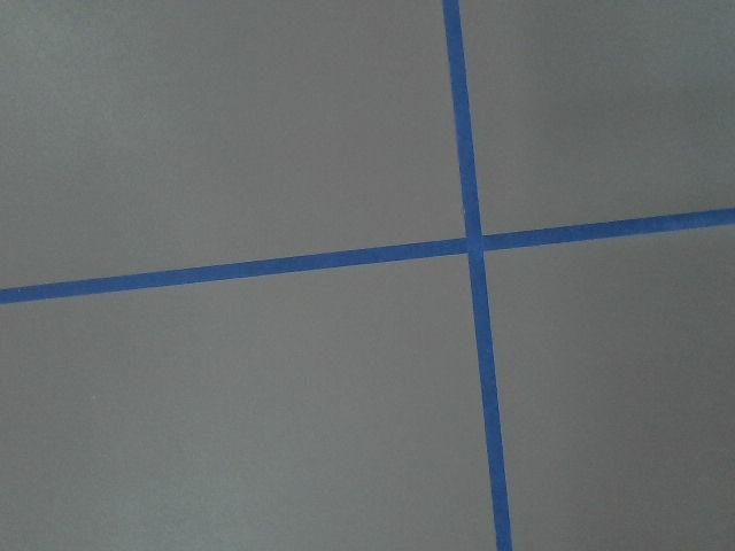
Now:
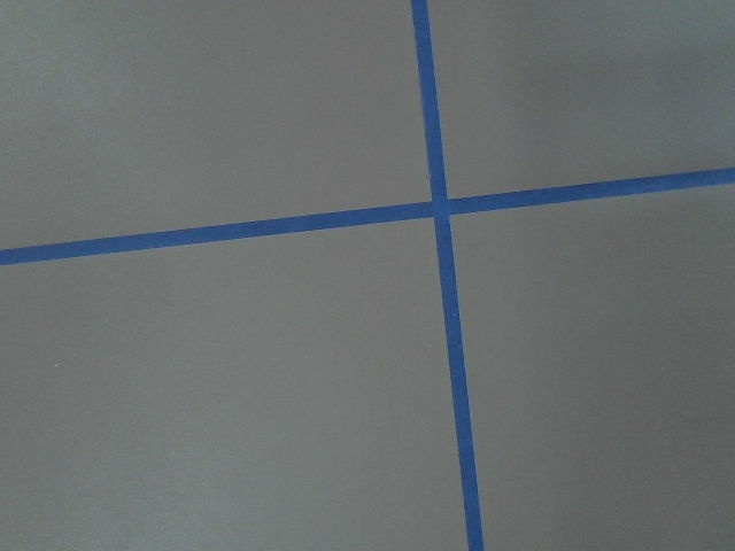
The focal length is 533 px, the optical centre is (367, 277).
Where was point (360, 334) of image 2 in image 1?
[393, 369]
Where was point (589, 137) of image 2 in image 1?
[627, 173]
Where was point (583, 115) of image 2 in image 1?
[621, 151]
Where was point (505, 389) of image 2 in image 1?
[540, 427]
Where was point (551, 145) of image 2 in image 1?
[588, 181]
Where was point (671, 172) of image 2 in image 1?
[712, 209]
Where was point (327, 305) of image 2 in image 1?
[361, 340]
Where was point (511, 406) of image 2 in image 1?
[546, 445]
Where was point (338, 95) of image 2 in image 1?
[372, 132]
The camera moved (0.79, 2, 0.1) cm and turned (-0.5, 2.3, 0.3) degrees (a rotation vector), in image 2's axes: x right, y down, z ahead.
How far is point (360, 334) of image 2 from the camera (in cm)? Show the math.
In image 1: (393, 369)
Lens distortion: small
With the camera's turn undone = (393, 369) rotated by (0.5, -2.3, -0.3) degrees = (372, 364)
Parallax in y = 364 - 334 = 30 px
Pixels from centre = 364 - 277 = 87 px
Depth = (focal length * move down - pixels from centre * move ahead) / parallax = (533 * 2 - 87 * 0.1) / 30 = (1066 - 8.7) / 30 = 1057.3 / 30 = 35.2 cm
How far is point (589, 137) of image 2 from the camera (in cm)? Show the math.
In image 1: (627, 173)
Lens distortion: small
With the camera's turn undone = (627, 173) rotated by (0.5, -2.3, -0.3) degrees = (601, 169)
Parallax in y = 169 - 137 = 32 px
Pixels from centre = 169 - 277 = -108 px
Depth = (focal length * move down - pixels from centre * move ahead) / parallax = (533 * 2 - (-108) * 0.1) / 32 = (1066 - (-10.8)) / 32 = 1076.8 / 32 = 33.6 cm
